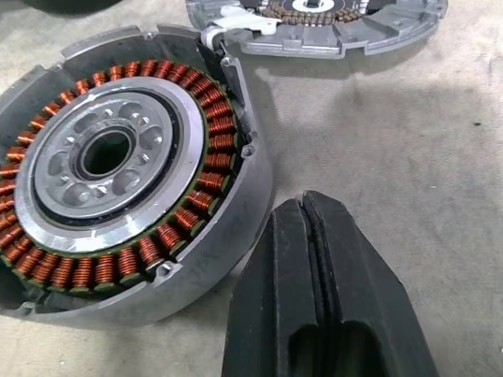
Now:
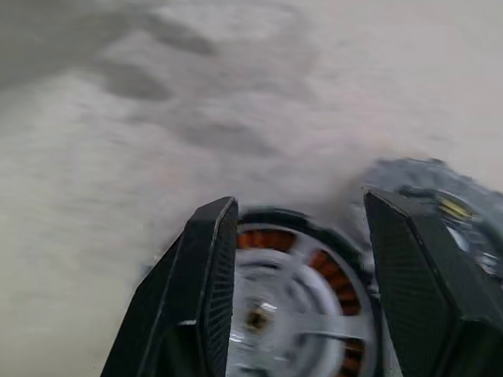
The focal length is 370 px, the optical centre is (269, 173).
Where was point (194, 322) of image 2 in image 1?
on the gripper
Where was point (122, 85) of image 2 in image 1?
out of view
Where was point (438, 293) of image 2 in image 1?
on the gripper
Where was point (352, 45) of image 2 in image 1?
out of view
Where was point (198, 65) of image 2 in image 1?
out of view
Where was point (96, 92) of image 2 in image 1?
out of view
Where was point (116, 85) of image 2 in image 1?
out of view
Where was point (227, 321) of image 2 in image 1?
on the gripper
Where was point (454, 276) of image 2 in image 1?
on the gripper
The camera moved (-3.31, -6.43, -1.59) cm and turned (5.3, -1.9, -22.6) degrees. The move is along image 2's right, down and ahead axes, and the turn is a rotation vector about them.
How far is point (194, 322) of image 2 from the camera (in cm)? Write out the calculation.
Match in image 1: it moves with the camera, so can't triangulate
Estimated depth ≈ 6.1 cm
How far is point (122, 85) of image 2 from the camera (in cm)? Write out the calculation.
Match in image 1: out of view, so can't triangulate
Estimated depth ≈ 24.8 cm
